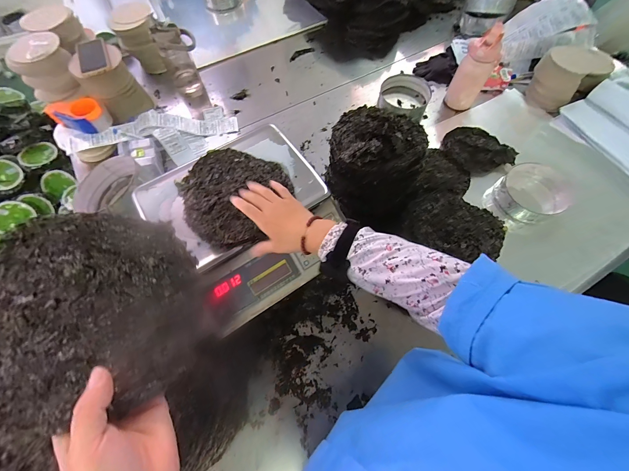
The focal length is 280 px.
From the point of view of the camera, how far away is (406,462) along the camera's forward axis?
214 millimetres

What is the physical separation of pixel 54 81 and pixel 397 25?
1311mm

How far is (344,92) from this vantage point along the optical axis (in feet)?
3.831

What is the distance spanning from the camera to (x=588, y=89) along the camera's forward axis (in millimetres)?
1127

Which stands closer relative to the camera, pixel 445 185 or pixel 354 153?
pixel 354 153

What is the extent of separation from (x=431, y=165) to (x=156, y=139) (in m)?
0.899

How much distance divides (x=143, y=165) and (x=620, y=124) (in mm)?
1740

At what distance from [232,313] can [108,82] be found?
0.894 meters

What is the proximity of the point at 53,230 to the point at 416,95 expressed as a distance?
119.3 centimetres

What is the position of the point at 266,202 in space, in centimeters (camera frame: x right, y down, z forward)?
(-7.8, -5.3, 45.1)

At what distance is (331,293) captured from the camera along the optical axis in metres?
0.745

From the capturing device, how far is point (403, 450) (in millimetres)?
225

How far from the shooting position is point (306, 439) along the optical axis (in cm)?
61.9

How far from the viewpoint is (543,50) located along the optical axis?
3.606 feet

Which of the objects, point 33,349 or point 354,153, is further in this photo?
point 354,153

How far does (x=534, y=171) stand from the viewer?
35.70 inches

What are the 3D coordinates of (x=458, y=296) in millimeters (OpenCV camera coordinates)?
(145, 62, 280)

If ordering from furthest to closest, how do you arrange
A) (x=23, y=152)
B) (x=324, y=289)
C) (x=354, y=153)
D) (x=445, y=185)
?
(x=23, y=152) → (x=445, y=185) → (x=324, y=289) → (x=354, y=153)

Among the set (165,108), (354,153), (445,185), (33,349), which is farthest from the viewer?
(165,108)

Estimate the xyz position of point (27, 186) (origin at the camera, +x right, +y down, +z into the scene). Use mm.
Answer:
(-1460, -248, 1407)

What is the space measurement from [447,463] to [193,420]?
1.064 feet

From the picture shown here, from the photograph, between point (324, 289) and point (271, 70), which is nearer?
point (324, 289)

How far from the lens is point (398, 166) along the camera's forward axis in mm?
524
